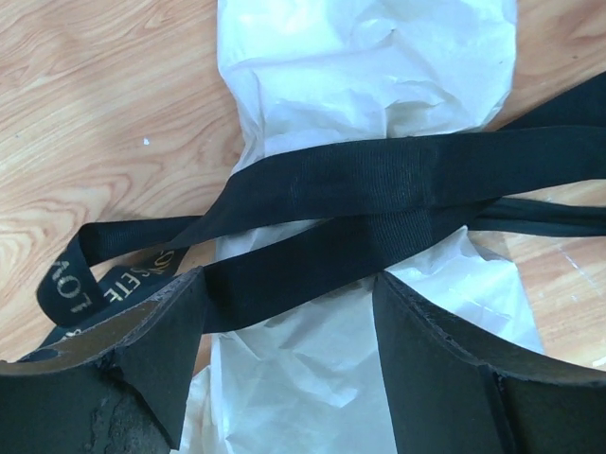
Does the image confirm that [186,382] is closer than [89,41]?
Yes

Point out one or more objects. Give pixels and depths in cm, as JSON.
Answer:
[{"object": "ribbon", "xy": [377, 174], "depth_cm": 14.3}, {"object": "paper", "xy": [358, 66], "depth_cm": 14.5}]

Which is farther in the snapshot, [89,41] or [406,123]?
[89,41]

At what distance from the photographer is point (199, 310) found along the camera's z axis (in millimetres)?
136

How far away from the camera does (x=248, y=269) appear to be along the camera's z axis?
15.0 cm

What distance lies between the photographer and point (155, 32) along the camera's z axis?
189 mm

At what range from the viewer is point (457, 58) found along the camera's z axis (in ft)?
0.49

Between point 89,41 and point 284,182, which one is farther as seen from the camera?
point 89,41

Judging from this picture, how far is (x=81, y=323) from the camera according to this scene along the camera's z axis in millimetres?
189

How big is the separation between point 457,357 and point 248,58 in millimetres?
125

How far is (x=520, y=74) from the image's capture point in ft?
0.58

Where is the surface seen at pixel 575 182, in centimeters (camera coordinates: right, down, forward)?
(11.2, -1.9, 17.0)

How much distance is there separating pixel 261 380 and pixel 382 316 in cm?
5.6

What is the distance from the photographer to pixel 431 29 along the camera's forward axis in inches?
5.81

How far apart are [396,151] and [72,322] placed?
164mm

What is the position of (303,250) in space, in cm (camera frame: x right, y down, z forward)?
(0.0, 0.8, 14.9)

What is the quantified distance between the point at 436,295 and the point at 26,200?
206 millimetres

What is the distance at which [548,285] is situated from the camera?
192mm
